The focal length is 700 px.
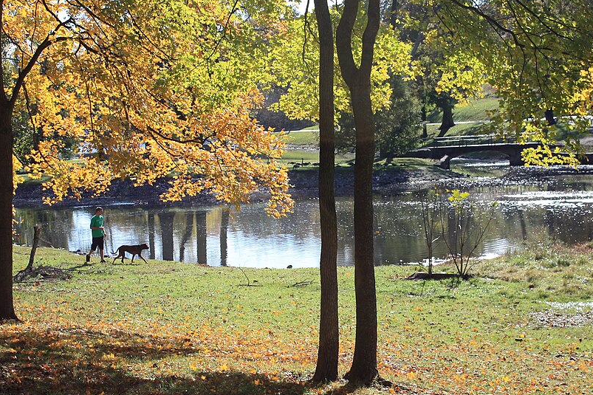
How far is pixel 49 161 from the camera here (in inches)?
612

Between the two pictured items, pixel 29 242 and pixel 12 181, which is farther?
pixel 29 242

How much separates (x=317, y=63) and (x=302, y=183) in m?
42.0

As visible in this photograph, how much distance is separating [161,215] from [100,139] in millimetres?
29753

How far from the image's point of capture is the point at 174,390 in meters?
7.96

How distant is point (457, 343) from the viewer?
13.0 meters

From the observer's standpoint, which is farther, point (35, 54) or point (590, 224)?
point (590, 224)

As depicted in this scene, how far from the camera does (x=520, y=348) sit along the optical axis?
1265 cm

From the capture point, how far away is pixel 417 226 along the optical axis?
33270 mm

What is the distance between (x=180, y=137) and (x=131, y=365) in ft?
19.8

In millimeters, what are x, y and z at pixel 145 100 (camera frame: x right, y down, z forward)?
(-2873, -1847, 13272)

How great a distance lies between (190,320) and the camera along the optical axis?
14.6m

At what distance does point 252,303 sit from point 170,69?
6.99m

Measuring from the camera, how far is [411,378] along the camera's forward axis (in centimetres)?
1028

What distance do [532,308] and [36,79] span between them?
39.3 feet

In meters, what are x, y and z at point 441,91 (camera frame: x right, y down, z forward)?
(2.46, -1.81, 11.82)

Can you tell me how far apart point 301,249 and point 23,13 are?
1786 centimetres

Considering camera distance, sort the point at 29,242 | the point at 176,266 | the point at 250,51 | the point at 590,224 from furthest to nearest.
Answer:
1. the point at 29,242
2. the point at 590,224
3. the point at 176,266
4. the point at 250,51

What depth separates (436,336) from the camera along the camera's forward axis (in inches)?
538

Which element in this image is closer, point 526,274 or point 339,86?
point 339,86

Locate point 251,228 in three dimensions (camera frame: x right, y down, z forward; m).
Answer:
(-2.37, 1.63, 36.91)

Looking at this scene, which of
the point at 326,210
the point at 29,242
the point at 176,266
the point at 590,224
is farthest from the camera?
the point at 29,242

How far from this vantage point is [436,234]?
29.4 m
